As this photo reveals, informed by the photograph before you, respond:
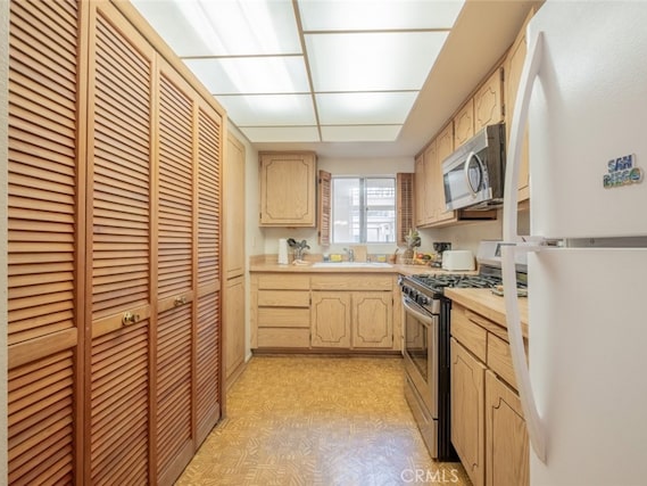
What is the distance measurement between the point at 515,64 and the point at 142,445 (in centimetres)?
234

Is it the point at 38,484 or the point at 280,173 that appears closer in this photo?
the point at 38,484

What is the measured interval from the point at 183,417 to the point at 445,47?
2.29 m

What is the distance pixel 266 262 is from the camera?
350cm

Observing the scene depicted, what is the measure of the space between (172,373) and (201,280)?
1.60 feet

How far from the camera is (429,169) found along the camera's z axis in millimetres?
2940

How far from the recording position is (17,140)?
72cm

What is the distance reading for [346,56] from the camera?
163 cm

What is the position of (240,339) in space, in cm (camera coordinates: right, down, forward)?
(-76, 89, 275)

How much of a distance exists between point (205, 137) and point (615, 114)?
1741 mm

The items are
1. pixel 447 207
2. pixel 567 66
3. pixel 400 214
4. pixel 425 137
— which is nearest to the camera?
pixel 567 66

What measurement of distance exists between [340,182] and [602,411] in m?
3.43

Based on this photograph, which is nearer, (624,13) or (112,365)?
(624,13)

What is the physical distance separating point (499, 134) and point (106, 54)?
68.1 inches

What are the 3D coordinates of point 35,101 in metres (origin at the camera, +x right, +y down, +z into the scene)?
(-0.72, -0.35, 0.76)

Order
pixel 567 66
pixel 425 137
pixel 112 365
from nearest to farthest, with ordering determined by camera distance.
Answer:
pixel 567 66 → pixel 112 365 → pixel 425 137

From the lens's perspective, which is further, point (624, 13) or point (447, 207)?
point (447, 207)

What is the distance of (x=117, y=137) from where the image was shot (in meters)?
1.06

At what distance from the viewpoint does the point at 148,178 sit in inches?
48.2

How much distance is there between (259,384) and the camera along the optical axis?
2.44 meters

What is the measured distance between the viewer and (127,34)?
1091 mm

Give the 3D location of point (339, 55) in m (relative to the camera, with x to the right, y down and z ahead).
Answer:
(0.09, -1.03, 1.62)

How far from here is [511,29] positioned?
1.38 meters
